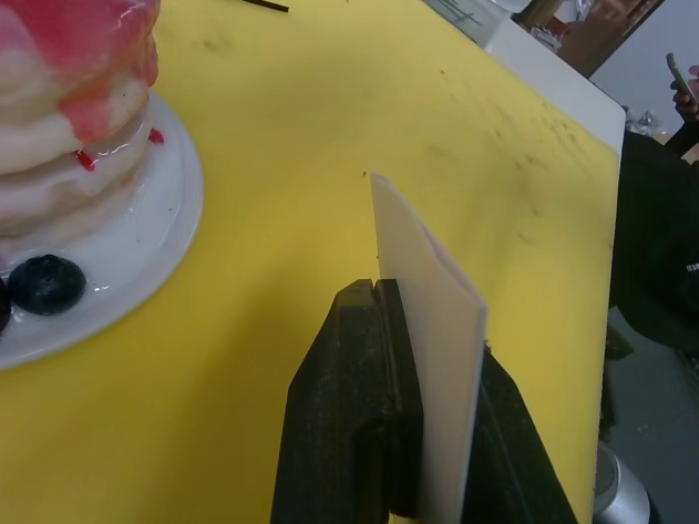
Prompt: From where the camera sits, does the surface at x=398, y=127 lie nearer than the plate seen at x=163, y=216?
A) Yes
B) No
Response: B) No

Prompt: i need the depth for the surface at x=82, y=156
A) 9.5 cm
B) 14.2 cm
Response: A) 9.5 cm

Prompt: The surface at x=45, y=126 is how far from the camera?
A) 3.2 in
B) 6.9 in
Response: A) 3.2 in

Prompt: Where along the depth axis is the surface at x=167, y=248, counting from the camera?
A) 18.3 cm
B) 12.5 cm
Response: B) 12.5 cm

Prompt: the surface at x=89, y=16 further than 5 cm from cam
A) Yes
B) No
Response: A) Yes

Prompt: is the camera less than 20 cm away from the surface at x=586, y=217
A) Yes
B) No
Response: B) No

